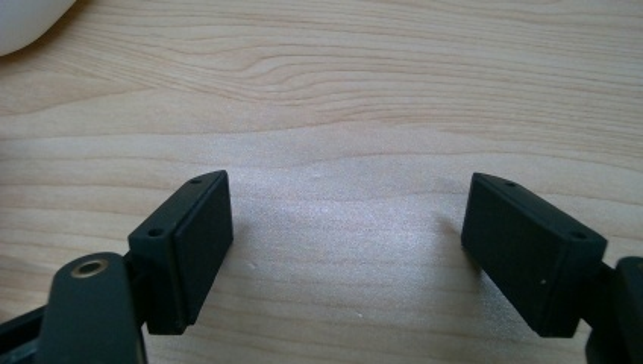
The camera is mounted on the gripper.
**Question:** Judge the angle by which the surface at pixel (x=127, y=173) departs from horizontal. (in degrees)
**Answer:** 0

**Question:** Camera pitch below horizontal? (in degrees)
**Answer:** 63

